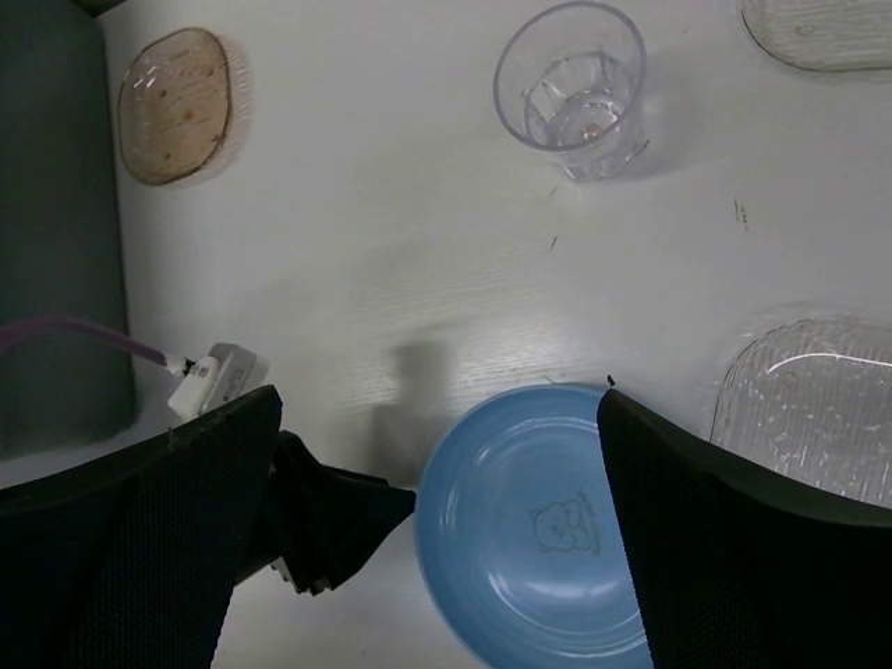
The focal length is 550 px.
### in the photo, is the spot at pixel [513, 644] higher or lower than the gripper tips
In the photo, the spot at pixel [513, 644] appears lower than the gripper tips.

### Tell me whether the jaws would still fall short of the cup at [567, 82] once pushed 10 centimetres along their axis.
yes

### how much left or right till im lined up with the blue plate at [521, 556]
It comes to 4.9 centimetres to the right.

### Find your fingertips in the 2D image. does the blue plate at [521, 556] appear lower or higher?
In the 2D image, the blue plate at [521, 556] appears lower than the fingertips.

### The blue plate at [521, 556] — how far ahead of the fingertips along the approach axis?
That'd be 4.2 centimetres.

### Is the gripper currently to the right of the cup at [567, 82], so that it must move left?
no

